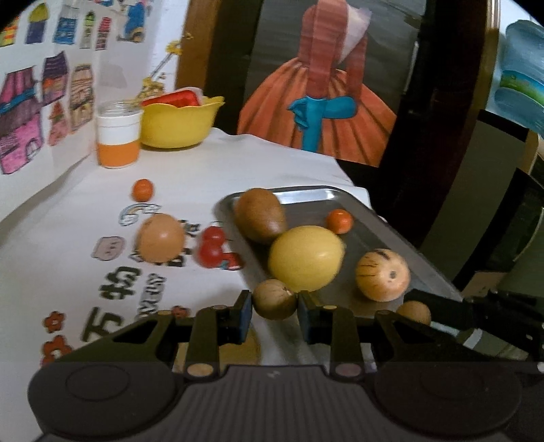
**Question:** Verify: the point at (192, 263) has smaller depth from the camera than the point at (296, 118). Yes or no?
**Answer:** Yes

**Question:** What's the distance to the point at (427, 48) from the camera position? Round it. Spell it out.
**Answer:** Twenty-six inches

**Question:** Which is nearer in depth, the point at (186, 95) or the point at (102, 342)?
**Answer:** The point at (102, 342)

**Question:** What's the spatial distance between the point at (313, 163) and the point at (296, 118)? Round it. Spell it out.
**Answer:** Fifteen inches

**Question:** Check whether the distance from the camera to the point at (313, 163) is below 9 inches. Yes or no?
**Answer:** No

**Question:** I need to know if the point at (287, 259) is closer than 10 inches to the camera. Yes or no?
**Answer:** Yes

